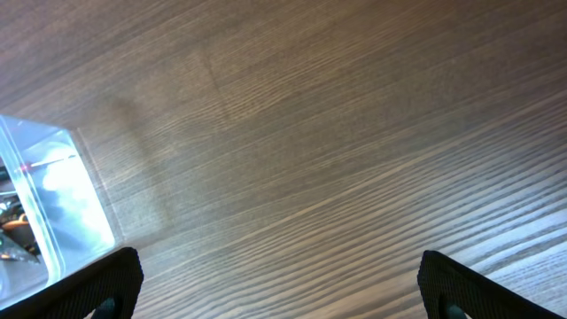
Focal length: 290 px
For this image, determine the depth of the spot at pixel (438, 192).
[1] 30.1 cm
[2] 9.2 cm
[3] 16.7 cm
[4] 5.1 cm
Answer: [1] 30.1 cm
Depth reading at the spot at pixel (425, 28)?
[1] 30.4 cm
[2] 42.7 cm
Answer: [1] 30.4 cm
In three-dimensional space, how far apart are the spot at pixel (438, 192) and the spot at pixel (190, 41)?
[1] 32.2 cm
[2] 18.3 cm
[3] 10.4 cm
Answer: [1] 32.2 cm
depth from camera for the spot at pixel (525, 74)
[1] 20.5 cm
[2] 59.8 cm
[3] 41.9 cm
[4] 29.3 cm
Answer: [4] 29.3 cm
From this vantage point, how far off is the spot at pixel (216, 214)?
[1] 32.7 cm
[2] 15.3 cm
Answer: [1] 32.7 cm
